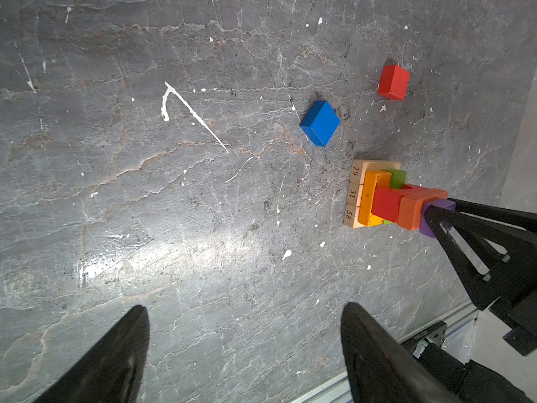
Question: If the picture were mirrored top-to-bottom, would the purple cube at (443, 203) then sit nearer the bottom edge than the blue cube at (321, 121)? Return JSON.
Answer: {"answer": "no"}

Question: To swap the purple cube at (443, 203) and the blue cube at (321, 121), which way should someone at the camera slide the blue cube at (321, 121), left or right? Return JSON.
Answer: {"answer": "right"}

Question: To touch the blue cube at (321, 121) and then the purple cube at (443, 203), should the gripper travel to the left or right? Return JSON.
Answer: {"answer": "right"}

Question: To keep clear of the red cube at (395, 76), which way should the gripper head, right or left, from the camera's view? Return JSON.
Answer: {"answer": "left"}

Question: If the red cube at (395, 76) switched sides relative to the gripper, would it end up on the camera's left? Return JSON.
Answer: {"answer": "yes"}

